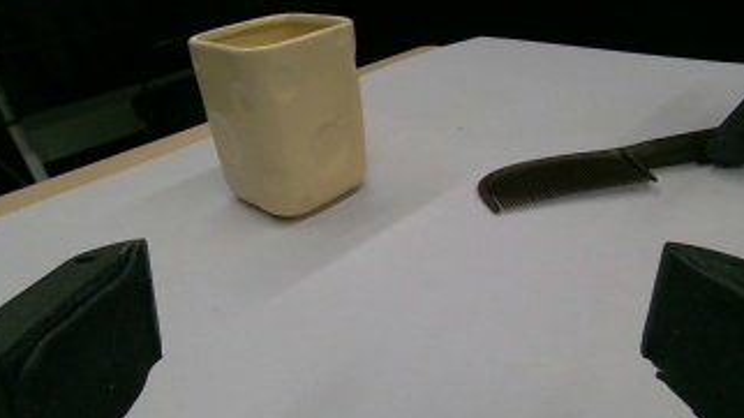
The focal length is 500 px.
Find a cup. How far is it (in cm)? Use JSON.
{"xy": [271, 61], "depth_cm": 27.4}
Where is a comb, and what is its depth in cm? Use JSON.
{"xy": [530, 181], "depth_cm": 34.5}
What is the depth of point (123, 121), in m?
1.58
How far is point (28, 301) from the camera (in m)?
0.07
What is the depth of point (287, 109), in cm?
29.0
